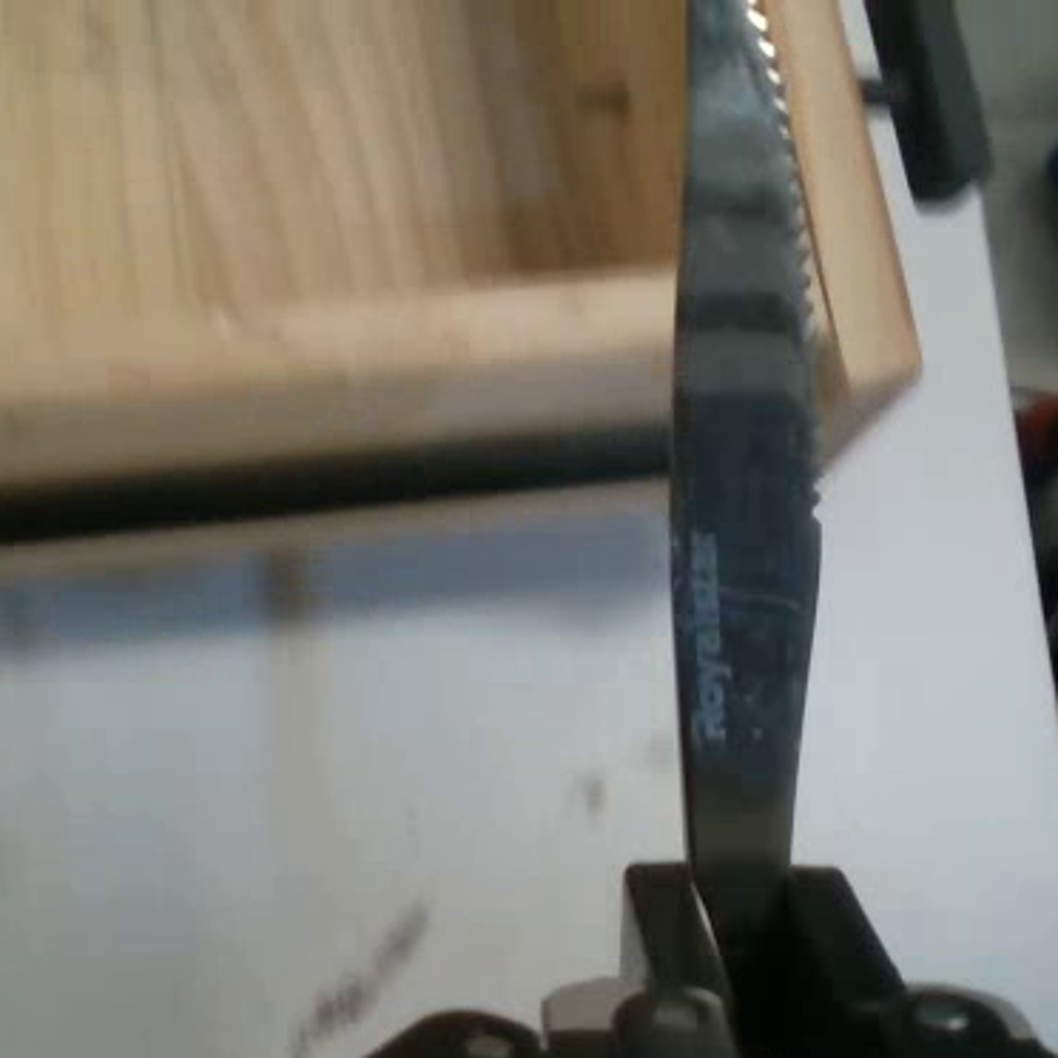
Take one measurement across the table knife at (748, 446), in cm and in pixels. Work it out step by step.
Physical span: about 1.4 cm
Edge pixels: (672, 446), (814, 446)
Apparent span = 814 - 672 = 142 px
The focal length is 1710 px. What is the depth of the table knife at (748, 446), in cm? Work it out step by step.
Distance = focal length * physical span / apparent span = 1710 * 1.4 / 142 = 16.9 cm
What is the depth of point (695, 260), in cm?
17.7
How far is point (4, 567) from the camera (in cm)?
36.2
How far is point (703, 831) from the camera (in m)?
0.181
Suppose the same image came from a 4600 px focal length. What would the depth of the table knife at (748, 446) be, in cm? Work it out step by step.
Distance = focal length * physical span / apparent span = 4600 * 1.4 / 142 = 45.4 cm
